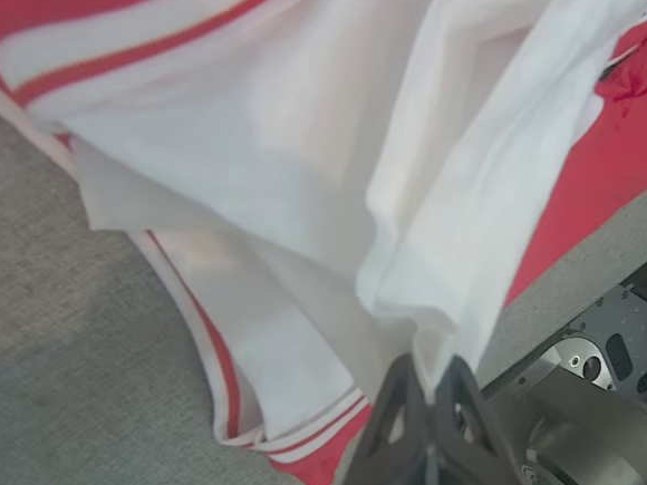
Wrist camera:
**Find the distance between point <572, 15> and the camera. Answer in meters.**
about 0.109 m

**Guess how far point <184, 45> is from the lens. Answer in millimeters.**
about 127 mm

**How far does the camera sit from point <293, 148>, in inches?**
about 4.8 in

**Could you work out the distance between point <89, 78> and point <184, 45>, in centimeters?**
about 2.0 cm

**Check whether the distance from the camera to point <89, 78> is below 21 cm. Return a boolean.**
true

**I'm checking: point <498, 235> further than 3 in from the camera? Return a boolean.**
true

